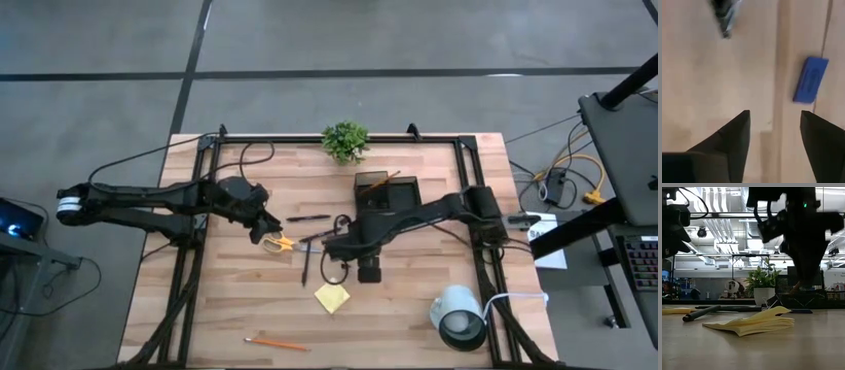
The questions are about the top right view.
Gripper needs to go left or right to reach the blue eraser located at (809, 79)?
To grasp the blue eraser located at (809, 79), the jaws have to slide right.

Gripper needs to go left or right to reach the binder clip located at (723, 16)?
To grasp the binder clip located at (723, 16), the jaws have to slide left.

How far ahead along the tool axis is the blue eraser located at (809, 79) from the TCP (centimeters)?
The gripper's remaining advance to be level with the blue eraser located at (809, 79) is 5.6 cm.

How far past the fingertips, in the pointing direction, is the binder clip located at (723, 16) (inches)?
Moving straight along its axis, the tool tip reaches the level of the binder clip located at (723, 16) after 0.7 in.

